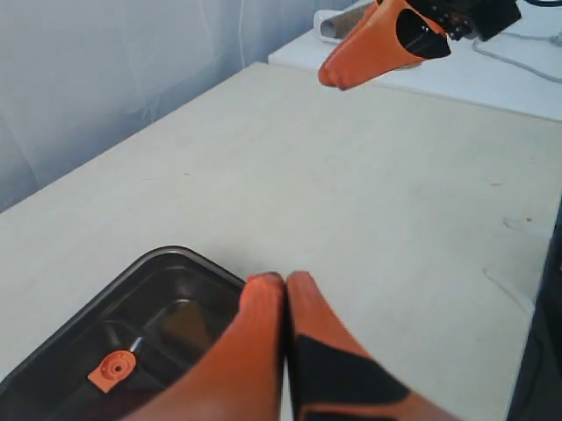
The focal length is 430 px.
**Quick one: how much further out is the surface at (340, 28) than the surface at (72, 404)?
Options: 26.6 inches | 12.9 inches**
26.6 inches

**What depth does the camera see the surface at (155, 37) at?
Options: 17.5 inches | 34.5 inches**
34.5 inches

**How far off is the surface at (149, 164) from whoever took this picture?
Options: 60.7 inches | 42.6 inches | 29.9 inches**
29.9 inches

